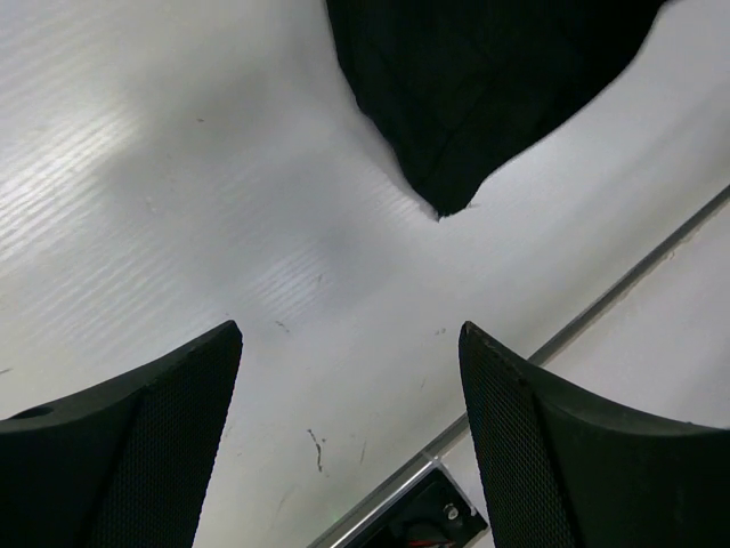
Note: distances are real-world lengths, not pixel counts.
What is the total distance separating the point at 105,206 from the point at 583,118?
12.48 inches

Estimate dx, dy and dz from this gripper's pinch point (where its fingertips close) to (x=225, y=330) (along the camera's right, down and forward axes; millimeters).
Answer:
(-36, -1, -15)

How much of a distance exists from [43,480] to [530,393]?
0.080 meters

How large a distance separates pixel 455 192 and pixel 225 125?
148mm

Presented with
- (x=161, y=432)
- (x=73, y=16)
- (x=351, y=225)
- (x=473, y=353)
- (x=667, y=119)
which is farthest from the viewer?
(x=667, y=119)

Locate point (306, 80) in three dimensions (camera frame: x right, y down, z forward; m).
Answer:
(-0.032, -0.107, 0.242)

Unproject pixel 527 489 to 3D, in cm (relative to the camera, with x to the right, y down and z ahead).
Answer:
(3.1, 4.0, 8.5)

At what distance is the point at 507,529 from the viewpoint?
3.84 inches

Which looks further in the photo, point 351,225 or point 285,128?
point 351,225

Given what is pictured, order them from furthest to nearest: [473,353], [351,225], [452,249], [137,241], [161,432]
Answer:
1. [452,249]
2. [351,225]
3. [137,241]
4. [473,353]
5. [161,432]

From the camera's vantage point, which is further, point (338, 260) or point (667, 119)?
point (667, 119)

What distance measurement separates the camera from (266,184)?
250mm

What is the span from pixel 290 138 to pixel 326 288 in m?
0.093

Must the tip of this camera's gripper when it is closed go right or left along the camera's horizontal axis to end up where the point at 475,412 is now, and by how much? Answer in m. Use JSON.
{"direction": "right", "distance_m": 0.037}

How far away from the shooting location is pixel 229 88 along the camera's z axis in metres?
0.228

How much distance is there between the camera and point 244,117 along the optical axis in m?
0.235

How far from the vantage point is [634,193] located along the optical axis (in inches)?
14.55

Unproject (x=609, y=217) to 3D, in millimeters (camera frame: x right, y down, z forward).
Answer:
(202, -50, 367)

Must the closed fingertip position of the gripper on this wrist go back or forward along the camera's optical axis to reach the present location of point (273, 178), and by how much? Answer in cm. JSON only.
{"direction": "forward", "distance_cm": 10.1}

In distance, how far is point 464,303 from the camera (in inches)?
13.06

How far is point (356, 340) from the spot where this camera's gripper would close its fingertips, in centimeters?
15.7

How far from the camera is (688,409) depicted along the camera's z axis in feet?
1.651

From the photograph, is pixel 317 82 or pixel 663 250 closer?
pixel 317 82

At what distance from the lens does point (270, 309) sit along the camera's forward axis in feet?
0.897

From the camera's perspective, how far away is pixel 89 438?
0.069m

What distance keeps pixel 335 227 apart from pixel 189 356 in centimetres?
17.4

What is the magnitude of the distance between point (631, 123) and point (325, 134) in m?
0.249
